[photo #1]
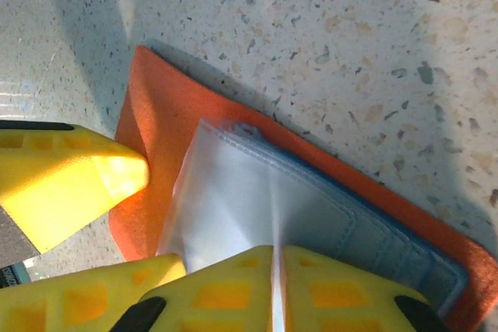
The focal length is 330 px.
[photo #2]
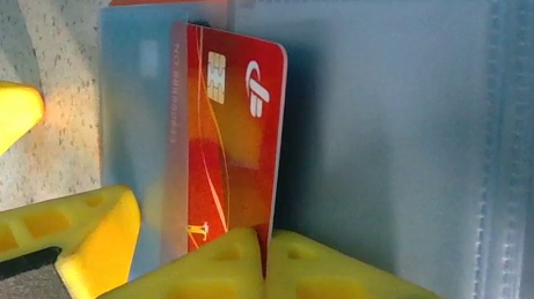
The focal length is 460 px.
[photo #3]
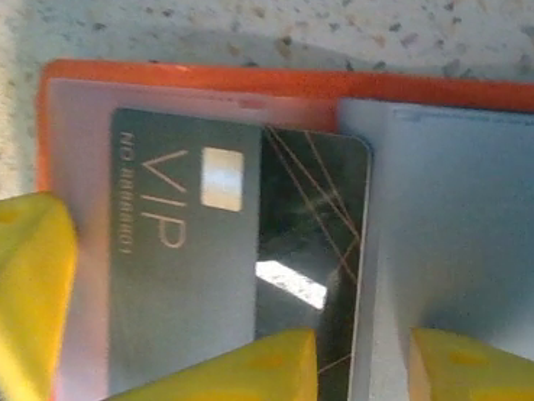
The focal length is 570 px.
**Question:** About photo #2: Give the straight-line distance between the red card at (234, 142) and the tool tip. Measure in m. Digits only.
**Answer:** 0.024

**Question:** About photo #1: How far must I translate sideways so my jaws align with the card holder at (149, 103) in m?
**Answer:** left 0.054

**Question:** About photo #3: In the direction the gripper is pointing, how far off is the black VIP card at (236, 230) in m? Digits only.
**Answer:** 0.019

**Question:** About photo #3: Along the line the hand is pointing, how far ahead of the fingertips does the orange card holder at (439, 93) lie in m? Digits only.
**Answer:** 0.023

